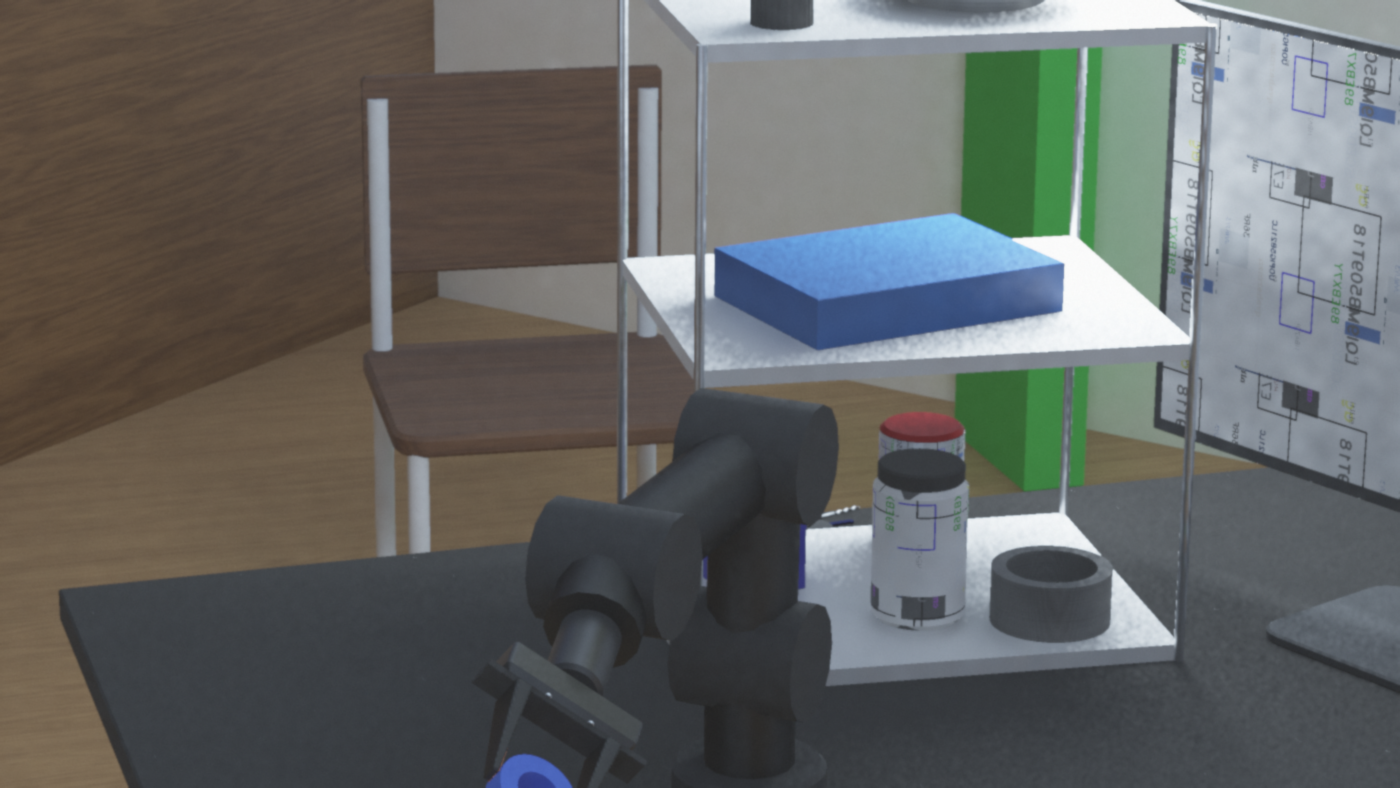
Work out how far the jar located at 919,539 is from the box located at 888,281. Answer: 0.22 meters
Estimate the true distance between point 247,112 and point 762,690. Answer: 3.97 meters
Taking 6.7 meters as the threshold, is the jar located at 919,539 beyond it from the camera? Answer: no
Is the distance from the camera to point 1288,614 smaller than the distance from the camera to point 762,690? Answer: no
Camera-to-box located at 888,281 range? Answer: 2.96 meters
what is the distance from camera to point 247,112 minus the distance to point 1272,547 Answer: 3.21 meters
